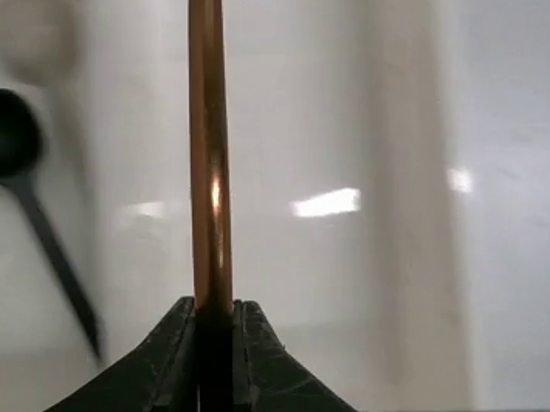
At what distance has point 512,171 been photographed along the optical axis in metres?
0.329

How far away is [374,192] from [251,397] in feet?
0.826

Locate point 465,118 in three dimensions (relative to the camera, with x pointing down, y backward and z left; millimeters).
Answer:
(-46, -332, -101)

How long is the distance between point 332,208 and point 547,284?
12.0cm

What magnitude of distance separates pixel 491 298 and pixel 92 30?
23.6 centimetres

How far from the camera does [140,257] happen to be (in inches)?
10.28

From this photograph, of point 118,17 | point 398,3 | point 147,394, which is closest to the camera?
point 147,394

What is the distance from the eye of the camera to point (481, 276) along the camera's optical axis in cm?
32.4

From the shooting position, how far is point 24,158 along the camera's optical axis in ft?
0.991

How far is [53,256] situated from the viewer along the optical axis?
1.044 ft

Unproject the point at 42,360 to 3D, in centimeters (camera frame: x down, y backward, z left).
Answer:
(8.4, -31.7, 12.6)

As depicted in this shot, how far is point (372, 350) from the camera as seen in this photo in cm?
31.8

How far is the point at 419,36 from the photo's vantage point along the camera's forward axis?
268 millimetres

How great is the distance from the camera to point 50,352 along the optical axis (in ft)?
1.041

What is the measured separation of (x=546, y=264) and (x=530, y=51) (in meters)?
0.113

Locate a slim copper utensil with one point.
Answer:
[209,160]

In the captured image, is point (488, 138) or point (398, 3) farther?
point (488, 138)

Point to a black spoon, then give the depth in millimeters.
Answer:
(16,169), 302 millimeters

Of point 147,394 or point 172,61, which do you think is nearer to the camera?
point 147,394
